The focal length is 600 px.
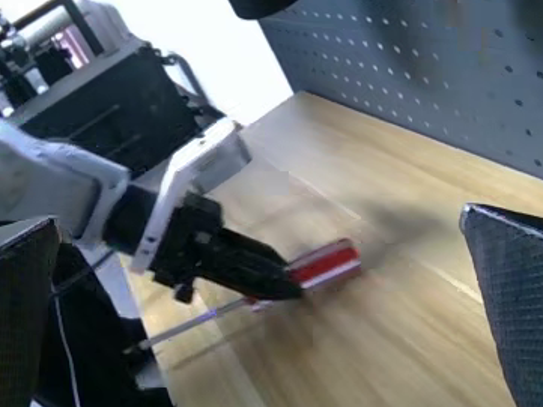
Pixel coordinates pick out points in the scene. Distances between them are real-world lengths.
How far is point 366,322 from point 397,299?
24 millimetres

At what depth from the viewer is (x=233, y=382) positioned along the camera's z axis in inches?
15.04

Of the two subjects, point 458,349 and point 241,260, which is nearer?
point 458,349

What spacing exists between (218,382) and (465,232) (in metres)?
0.309

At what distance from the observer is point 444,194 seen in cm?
44.2

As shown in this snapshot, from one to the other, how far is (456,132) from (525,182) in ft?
0.253

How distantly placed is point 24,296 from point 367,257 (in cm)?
35.5

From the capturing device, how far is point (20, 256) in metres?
0.081

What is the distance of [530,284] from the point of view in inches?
3.40

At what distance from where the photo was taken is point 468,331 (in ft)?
1.100

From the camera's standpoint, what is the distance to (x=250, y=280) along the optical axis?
40.1cm

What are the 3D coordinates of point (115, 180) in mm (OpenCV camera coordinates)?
(-104, -15, 385)

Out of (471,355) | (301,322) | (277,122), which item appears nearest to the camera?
(471,355)

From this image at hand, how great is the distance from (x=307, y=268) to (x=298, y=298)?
0.073 ft

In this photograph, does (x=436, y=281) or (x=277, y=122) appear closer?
(x=436, y=281)

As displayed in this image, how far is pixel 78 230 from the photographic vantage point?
0.377 m

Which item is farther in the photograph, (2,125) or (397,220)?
(397,220)

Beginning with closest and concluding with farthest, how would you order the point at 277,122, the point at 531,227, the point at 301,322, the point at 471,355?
the point at 531,227 < the point at 471,355 < the point at 301,322 < the point at 277,122

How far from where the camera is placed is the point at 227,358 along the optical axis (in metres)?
0.402

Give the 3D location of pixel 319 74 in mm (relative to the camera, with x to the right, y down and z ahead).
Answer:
(52, -143, 662)

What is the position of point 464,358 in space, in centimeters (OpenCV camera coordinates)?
(10.0, 8.1, 32.3)

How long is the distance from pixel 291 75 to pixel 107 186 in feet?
1.394

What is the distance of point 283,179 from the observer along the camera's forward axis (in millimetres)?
574
